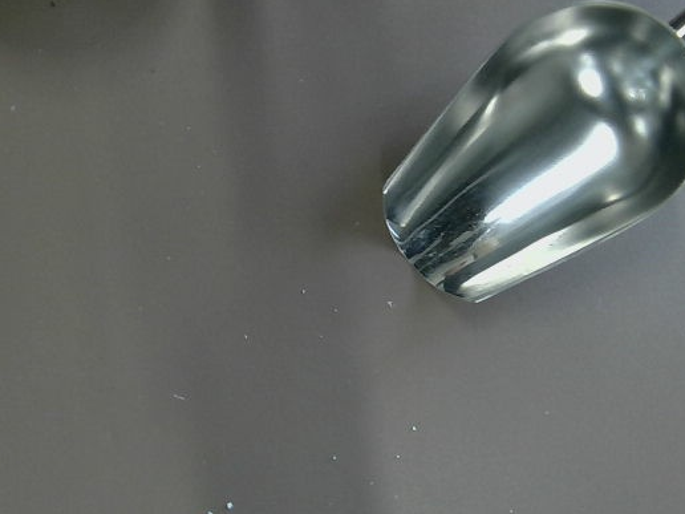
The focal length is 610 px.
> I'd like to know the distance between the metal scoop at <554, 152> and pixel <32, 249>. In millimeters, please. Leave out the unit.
267
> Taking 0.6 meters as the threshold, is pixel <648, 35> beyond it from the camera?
Nope
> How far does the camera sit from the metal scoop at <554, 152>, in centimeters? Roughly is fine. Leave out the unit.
27
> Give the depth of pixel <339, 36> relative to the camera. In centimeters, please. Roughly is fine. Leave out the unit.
31
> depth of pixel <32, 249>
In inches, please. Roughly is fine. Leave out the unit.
13
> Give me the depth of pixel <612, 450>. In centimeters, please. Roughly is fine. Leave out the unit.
29
